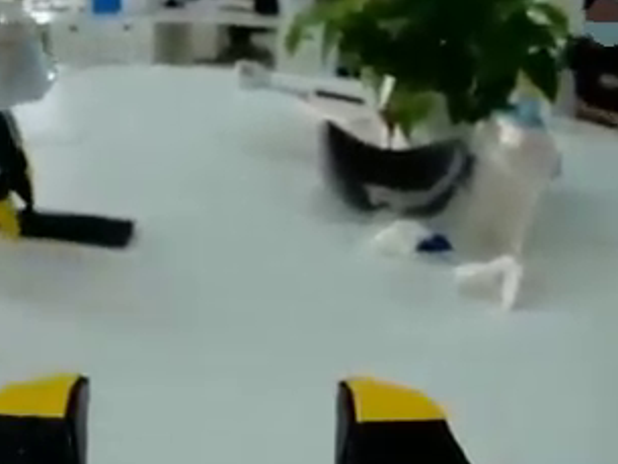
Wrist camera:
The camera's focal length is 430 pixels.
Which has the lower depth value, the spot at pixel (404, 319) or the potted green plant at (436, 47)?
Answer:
spot at pixel (404, 319)
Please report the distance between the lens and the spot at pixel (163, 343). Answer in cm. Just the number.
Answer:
27.8
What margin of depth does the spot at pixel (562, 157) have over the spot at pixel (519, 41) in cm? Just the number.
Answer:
36.1
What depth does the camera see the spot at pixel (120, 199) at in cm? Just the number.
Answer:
42.8
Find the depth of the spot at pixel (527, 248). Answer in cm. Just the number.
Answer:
45.3
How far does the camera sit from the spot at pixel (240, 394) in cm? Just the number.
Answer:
25.6
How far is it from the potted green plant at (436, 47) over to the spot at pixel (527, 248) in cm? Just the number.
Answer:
24.8
